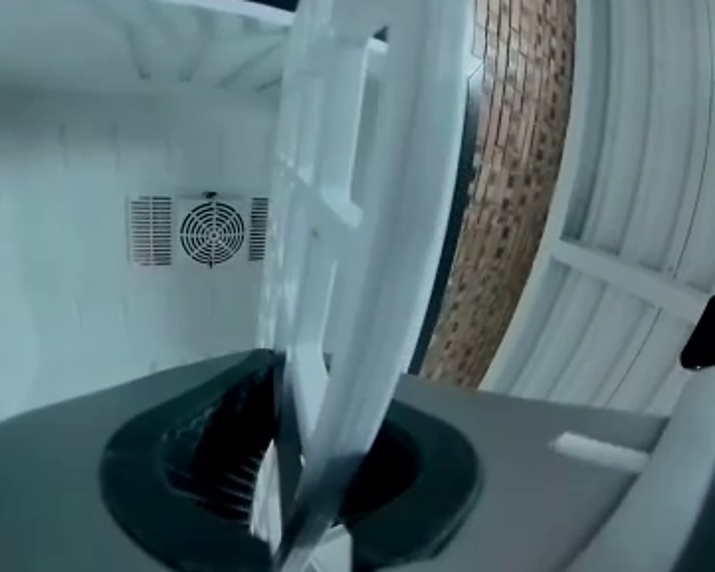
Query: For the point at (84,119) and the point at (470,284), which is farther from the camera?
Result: point at (470,284)
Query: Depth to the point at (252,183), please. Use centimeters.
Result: 32.4
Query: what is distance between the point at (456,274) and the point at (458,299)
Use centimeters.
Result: 12.7
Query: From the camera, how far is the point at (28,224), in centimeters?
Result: 19.4
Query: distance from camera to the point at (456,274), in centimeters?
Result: 98.9
